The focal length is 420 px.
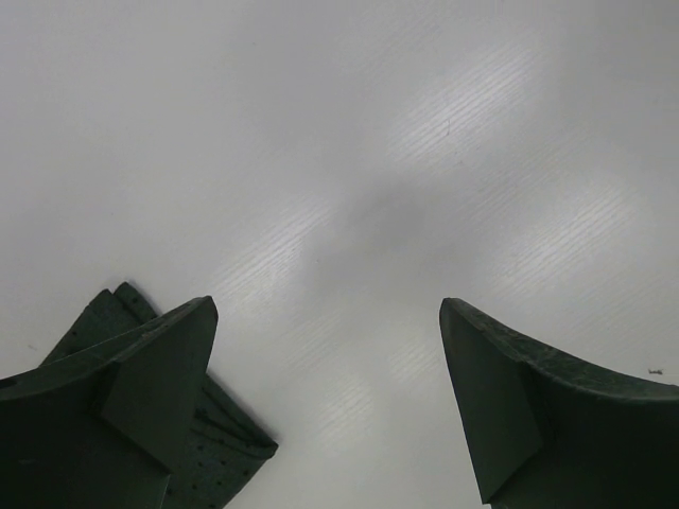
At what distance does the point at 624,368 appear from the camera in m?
0.348

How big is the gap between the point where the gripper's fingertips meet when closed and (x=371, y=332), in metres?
0.206

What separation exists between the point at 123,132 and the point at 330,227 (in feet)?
0.617

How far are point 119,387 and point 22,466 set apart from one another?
0.084 feet

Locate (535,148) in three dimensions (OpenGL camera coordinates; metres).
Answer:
(0.156, 0.090, -0.334)

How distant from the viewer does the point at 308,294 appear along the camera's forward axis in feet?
1.137

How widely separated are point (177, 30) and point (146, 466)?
0.342 metres

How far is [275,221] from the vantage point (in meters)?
0.342

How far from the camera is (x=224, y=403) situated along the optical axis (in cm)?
34.7

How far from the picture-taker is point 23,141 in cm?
34.2

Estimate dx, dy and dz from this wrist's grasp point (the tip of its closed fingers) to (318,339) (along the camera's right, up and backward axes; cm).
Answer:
(-1.4, -5.1, -20.0)

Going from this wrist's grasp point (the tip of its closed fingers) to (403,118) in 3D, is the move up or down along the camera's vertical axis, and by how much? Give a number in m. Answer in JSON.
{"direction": "up", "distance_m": 0.131}

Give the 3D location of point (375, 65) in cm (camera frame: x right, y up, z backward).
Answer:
(2.6, 15.7, -33.1)

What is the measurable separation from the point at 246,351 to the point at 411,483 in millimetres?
183

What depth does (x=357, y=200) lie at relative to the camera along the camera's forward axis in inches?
13.37

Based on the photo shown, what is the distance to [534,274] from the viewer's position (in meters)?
0.343

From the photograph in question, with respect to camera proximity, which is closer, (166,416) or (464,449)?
(166,416)

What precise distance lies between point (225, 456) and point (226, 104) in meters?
0.283

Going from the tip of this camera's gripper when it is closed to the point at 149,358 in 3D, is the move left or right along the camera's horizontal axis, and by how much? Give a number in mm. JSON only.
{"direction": "left", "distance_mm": 42}

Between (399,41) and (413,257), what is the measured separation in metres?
0.173

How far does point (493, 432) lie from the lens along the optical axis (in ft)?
0.329

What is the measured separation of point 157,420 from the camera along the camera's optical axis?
0.350 ft

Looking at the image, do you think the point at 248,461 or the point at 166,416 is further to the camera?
the point at 248,461

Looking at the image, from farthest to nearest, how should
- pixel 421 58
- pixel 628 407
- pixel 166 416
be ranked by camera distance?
pixel 421 58 → pixel 166 416 → pixel 628 407

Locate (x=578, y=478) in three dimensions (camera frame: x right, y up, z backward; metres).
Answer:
(0.039, -0.036, -0.067)

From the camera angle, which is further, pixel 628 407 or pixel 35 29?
pixel 35 29

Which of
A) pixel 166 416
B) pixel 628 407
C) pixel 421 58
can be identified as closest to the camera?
pixel 628 407
